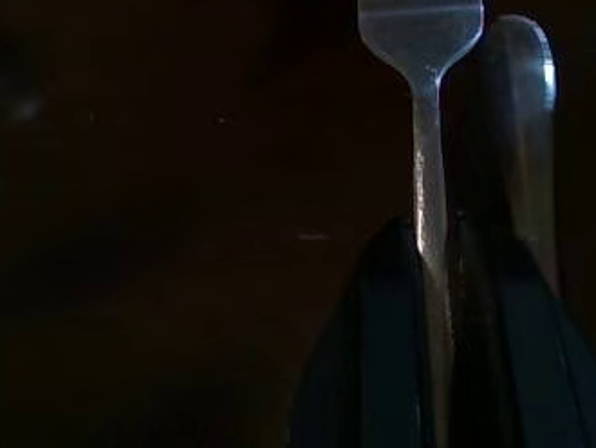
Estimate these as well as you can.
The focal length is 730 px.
<question>Camera-to-pixel (573, 344) range? Give it in cm. Digits only.</question>
<answer>7.8</answer>
<question>Of pixel (132, 418) and pixel (414, 392), which sits deeper in the scene?</question>
<answer>pixel (132, 418)</answer>
<question>Find the distance between pixel (31, 392) and the camera. Give it in cm. Digits only.</question>
<answer>18.1</answer>
<question>For the log: distance between pixel (85, 255) and pixel (31, 392)? Give it in cm. Digits only.</question>
<answer>3.6</answer>
<question>distance from camera to pixel (47, 262)? Give it in cm. Digits only.</question>
<answer>20.1</answer>
<question>Does the gap between the lens and pixel (372, 421) exceed 16 centimeters?</question>
<answer>Nope</answer>
<question>If I'm looking through this camera, how far away is pixel (85, 255)? Give it in cm. Digits only.</question>
<answer>19.8</answer>
<question>Please give distance of pixel (372, 421) from pixel (47, 262). Give it in cm. Digits only.</question>
<answer>14.7</answer>
